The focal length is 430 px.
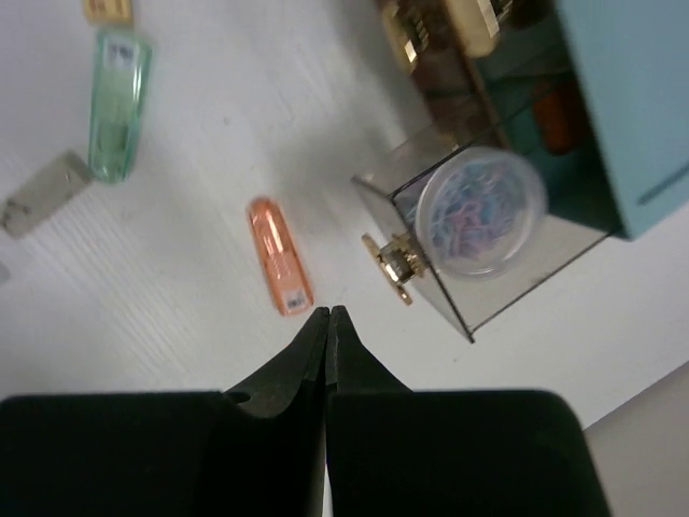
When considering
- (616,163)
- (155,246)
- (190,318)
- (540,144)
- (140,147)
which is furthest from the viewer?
(190,318)

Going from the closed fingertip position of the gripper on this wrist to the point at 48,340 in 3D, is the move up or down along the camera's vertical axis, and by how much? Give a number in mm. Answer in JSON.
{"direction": "down", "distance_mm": 34}

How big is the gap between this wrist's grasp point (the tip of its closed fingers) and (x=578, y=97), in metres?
0.13

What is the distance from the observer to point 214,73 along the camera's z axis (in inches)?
10.12

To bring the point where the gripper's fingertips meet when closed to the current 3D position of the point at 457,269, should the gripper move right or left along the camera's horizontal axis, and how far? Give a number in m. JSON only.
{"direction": "right", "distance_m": 0.051}

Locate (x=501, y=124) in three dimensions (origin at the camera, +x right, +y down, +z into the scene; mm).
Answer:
(82, -73, 224)

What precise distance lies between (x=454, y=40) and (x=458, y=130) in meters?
0.07

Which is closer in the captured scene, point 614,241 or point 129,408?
point 129,408

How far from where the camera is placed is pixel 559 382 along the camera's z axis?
41.8 centimetres

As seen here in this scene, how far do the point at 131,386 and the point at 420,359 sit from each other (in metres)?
0.23

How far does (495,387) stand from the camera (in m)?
0.40

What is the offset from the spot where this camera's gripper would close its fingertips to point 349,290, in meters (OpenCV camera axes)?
(0.007, 0.003, 0.177)

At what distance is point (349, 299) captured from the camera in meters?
0.33

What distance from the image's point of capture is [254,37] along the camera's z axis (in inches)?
10.11

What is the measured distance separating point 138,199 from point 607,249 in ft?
1.26

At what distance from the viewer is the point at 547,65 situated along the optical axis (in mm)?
172

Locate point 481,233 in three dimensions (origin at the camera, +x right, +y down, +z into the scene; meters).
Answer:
(0.057, -0.012, 0.179)

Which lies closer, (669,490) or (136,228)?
(136,228)

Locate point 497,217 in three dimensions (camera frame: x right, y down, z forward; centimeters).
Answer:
(6.4, -1.9, 17.9)

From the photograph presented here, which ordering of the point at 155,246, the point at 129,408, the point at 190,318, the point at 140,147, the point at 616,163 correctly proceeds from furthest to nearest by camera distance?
the point at 190,318 > the point at 155,246 > the point at 140,147 > the point at 616,163 > the point at 129,408

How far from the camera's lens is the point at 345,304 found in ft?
1.08

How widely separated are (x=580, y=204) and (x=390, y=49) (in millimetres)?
155

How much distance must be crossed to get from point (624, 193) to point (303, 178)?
0.615 ft

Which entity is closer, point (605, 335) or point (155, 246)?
point (155, 246)

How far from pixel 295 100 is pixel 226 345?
179 mm

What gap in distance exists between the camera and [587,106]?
0.545 feet

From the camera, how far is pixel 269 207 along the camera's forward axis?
283mm
